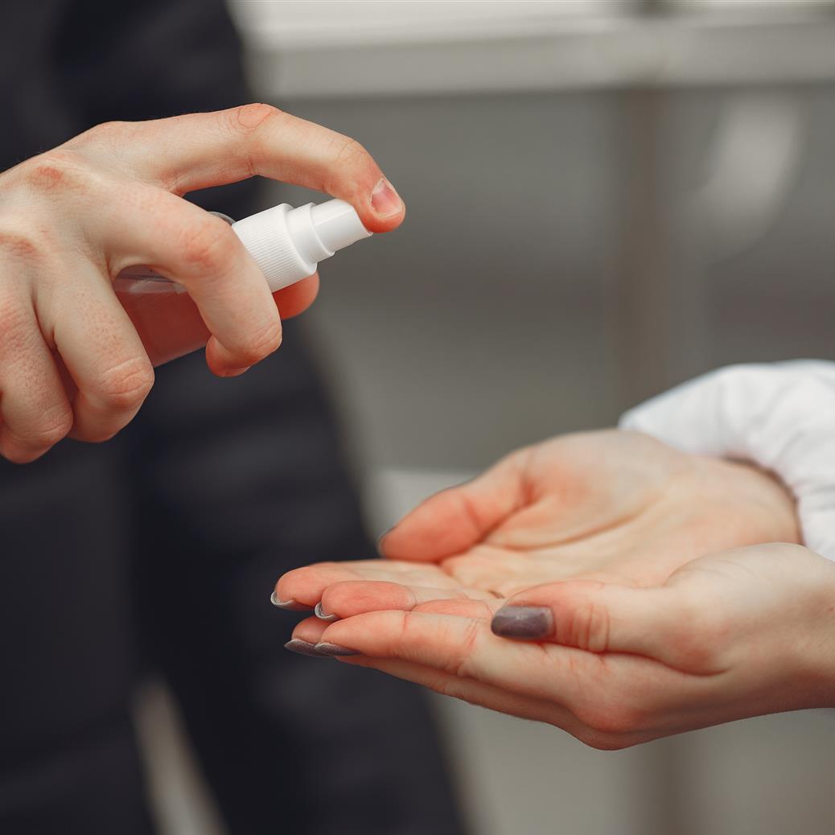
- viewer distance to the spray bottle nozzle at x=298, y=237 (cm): 50
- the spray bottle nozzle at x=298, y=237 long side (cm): 4
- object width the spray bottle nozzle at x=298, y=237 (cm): 2
